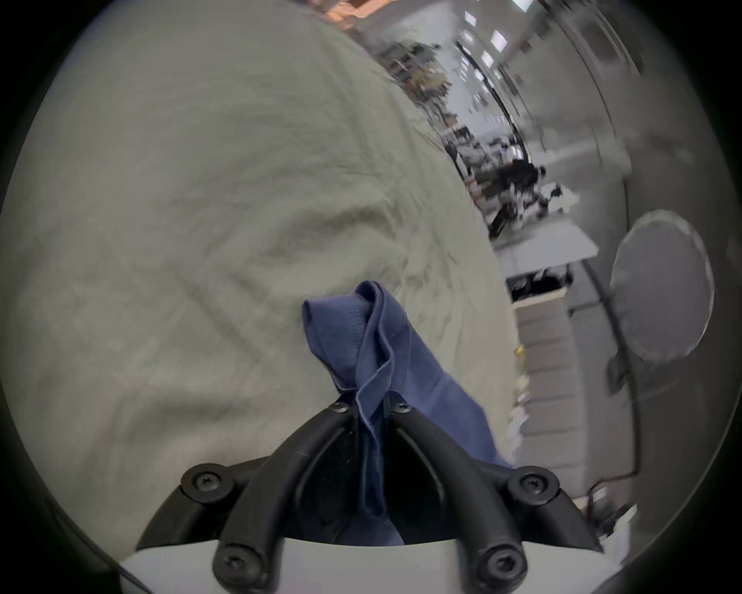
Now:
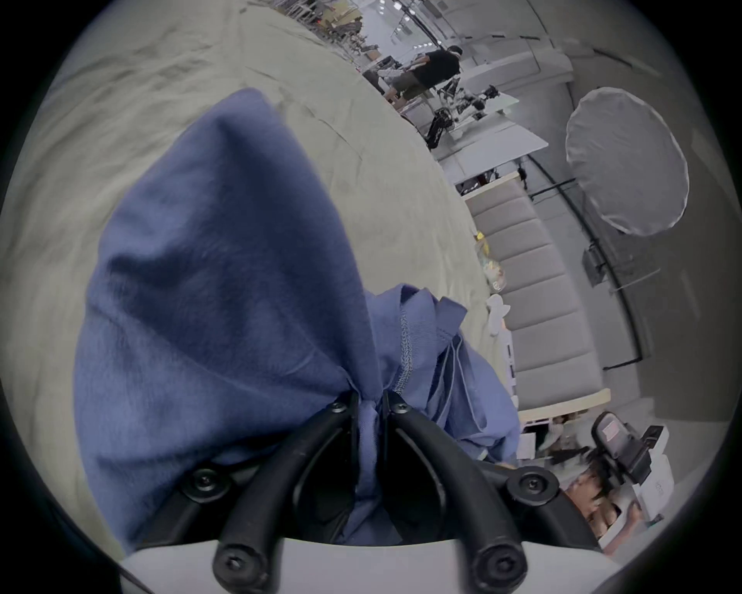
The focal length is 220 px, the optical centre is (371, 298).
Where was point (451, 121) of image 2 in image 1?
[516, 215]
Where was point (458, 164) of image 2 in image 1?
[512, 259]
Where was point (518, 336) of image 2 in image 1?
[528, 442]
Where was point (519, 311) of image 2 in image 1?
[535, 422]
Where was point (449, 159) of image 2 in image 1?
[505, 251]
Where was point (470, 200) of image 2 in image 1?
[519, 310]
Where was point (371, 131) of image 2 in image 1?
[481, 285]
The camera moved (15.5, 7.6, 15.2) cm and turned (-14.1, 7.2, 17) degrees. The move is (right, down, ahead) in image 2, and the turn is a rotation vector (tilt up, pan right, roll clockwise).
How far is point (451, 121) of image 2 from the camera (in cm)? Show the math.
Match in image 1: (516, 215)
Lens distortion: too large to triangulate
Depth: about 187.3 cm
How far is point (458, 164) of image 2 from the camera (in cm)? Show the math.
Match in image 1: (512, 259)
Lens distortion: too large to triangulate
Depth: about 263.3 cm
